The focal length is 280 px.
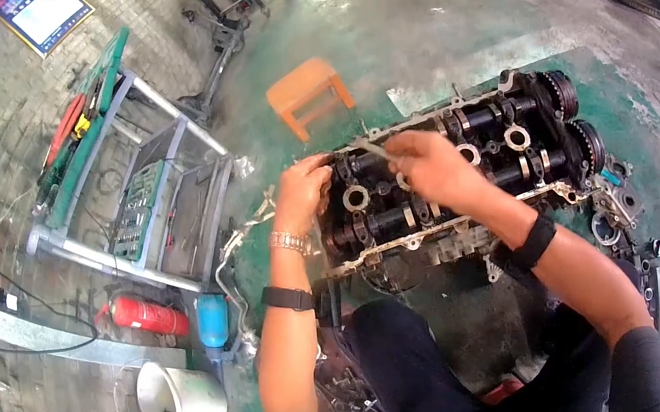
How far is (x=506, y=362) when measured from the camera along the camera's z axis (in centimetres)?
59.7

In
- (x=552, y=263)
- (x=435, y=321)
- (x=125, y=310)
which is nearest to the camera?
(x=552, y=263)

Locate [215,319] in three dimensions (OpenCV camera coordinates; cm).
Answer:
(-48.4, 45.4, 103.2)

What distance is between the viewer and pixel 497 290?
707 millimetres

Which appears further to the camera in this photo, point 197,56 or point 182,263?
point 197,56

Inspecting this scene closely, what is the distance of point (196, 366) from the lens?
3.065ft

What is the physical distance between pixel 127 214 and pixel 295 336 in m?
1.023

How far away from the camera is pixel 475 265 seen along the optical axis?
76.3cm

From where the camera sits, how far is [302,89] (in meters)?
1.141

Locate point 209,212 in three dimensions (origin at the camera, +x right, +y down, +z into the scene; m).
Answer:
(-0.560, 0.020, 1.229)

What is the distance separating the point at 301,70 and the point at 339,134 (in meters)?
0.365

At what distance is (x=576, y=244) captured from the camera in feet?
0.616

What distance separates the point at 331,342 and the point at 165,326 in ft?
2.343

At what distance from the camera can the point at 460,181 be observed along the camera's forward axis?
0.240 metres

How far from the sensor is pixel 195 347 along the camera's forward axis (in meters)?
0.974

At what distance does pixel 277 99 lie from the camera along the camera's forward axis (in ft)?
3.813

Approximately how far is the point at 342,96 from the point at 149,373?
1.355 meters

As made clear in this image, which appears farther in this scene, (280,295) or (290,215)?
(290,215)

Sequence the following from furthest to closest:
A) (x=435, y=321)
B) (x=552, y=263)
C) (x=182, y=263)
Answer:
(x=182, y=263)
(x=435, y=321)
(x=552, y=263)

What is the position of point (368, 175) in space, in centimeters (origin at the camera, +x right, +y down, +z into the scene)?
(6.0, -4.7, 43.4)

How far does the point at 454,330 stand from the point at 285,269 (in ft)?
2.091

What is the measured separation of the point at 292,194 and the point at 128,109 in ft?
5.722

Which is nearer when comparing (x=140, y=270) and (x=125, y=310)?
(x=140, y=270)
